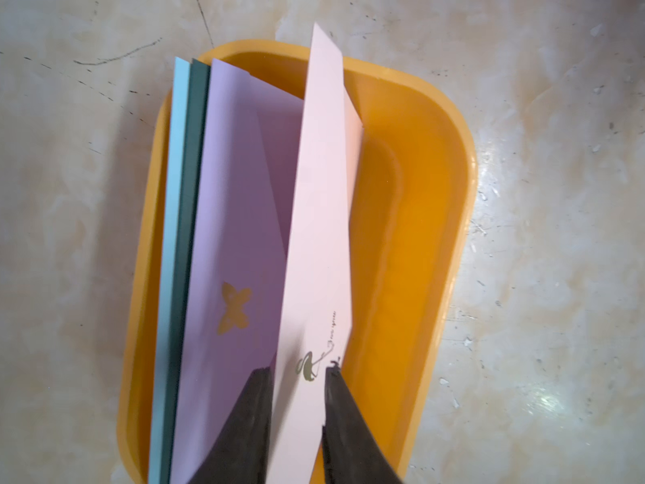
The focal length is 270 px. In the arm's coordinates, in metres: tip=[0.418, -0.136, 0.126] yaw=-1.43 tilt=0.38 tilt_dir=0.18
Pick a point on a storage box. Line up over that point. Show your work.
Storage box: pixel (461, 176)
Spot straight below the gripper: (291, 385)
Error right in the picture: about 0.089 m
Error up in the picture: about 0.072 m
Picture right, in the arm's axes = (cos(yaw), sin(yaw)) = (cos(-1.43), sin(-1.43)) = (0.140, -0.990)
Picture up, in the arm's axes = (-sin(yaw), cos(yaw)) = (0.990, 0.140)
Move = error right * picture right + error up * picture up = 0.089 * (0.140, -0.990) + 0.072 * (0.990, 0.140) = (0.084, -0.078) m
Target = tip + move = (0.418, -0.136) + (0.084, -0.078) = (0.502, -0.214) m
Distance to move = sqrt(0.084^2 + (-0.078)^2) = 0.115 m
Lined up before the move (within 0.02 m)? 0.115 >= 0.02, so no
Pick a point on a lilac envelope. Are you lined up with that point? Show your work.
Lilac envelope: pixel (240, 188)
Spot straight below the gripper: (291, 385)
Error right in the picture: about -0.025 m
Error up in the picture: about 0.066 m
Picture right, in the arm's axes = (cos(yaw), sin(yaw)) = (cos(-1.43), sin(-1.43)) = (0.140, -0.990)
Picture up, in the arm's axes = (-sin(yaw), cos(yaw)) = (0.990, 0.140)
Move = error right * picture right + error up * picture up = -0.025 * (0.140, -0.990) + 0.066 * (0.990, 0.140) = (0.062, 0.034) m
Target = tip + move = (0.418, -0.136) + (0.062, 0.034) = (0.480, -0.102) m
Distance to move = sqrt(0.062^2 + 0.034^2) = 0.071 m
Lined up (within 0.02 m)? 0.071 >= 0.02, so no
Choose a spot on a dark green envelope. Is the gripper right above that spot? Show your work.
Dark green envelope: pixel (194, 168)
Spot straight below the gripper: (291, 385)
Error right in the picture: about -0.045 m
Error up in the picture: about 0.075 m
Picture right, in the arm's axes = (cos(yaw), sin(yaw)) = (cos(-1.43), sin(-1.43)) = (0.140, -0.990)
Picture up, in the arm's axes = (-sin(yaw), cos(yaw)) = (0.990, 0.140)
Move = error right * picture right + error up * picture up = -0.045 * (0.140, -0.990) + 0.075 * (0.990, 0.140) = (0.068, 0.055) m
Target = tip + move = (0.418, -0.136) + (0.068, 0.055) = (0.486, -0.081) m
Distance to move = sqrt(0.068^2 + 0.055^2) = 0.087 m
Lined up (within 0.02 m)? 0.087 >= 0.02, so no
